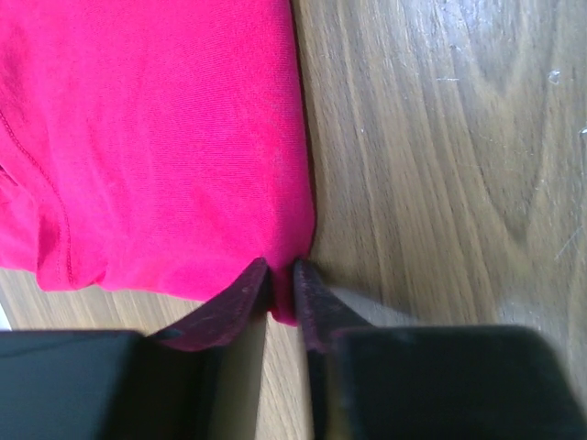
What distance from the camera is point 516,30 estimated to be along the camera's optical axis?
0.301 ft

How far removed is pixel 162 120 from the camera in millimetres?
157

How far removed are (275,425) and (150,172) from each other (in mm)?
152

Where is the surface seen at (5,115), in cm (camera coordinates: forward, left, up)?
(21.6, 17.7, 6.7)

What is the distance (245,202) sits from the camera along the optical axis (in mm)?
144

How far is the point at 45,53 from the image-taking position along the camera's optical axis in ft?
0.629

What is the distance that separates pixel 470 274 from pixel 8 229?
1.034 feet

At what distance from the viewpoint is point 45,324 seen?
0.351 metres

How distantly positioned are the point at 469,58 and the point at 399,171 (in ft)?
0.124

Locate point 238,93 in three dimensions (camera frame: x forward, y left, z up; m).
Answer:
(0.132, 0.021, 0.048)

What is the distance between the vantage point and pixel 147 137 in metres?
0.166

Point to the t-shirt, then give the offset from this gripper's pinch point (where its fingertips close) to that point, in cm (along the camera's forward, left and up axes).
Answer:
(156, 137), offset (1.3, 5.8, 5.6)

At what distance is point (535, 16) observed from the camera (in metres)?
0.089

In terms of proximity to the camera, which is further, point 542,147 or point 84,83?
point 84,83

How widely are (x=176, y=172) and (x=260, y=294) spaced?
0.256 feet

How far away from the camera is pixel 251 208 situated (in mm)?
143

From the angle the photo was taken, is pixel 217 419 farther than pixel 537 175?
No

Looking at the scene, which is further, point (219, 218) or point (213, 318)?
point (219, 218)
